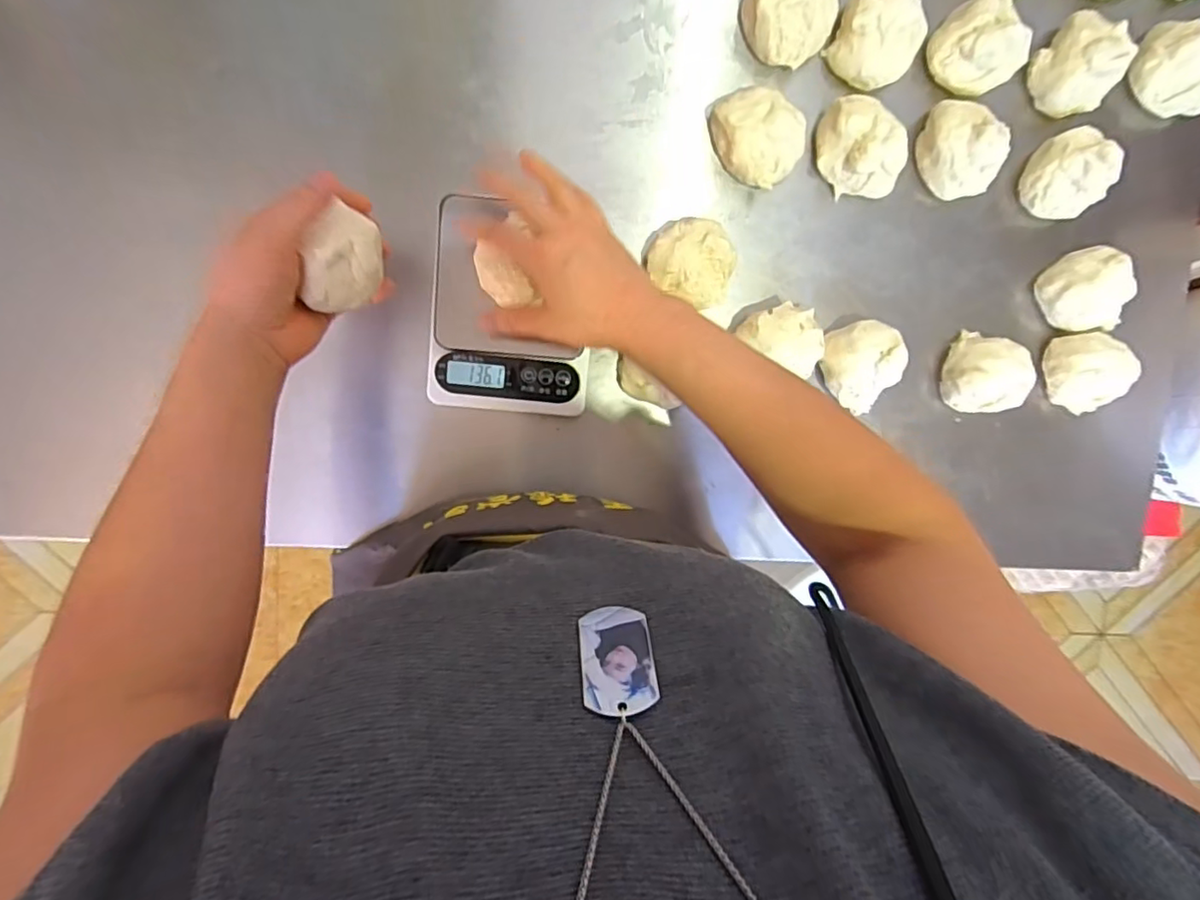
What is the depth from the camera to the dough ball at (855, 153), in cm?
50.2
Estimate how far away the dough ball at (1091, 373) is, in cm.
54.2
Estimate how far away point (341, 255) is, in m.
0.367
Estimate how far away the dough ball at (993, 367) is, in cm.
53.5
